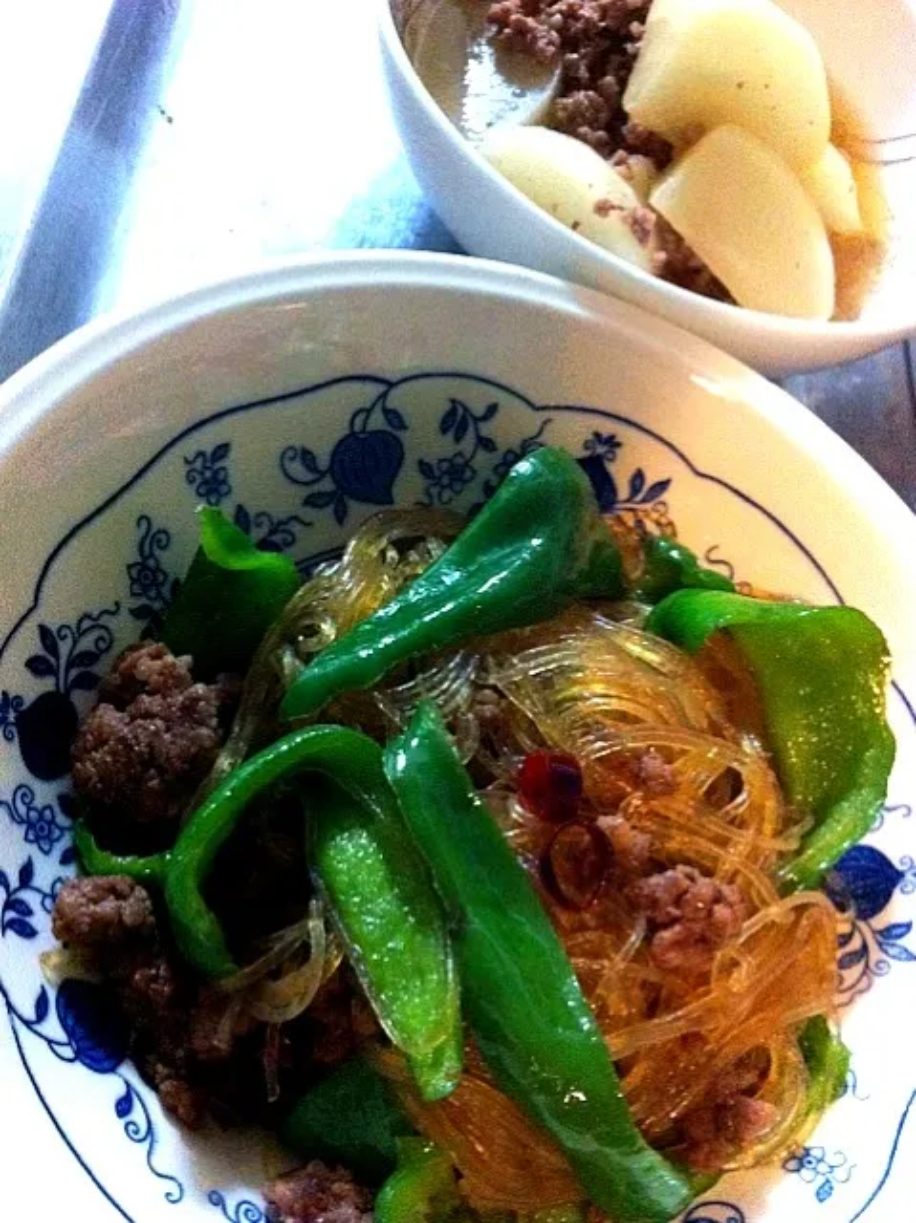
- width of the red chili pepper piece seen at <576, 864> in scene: 1.0 centimetres
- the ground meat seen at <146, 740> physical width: 2.8 centimetres
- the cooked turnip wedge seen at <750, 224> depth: 35.6 centimetres
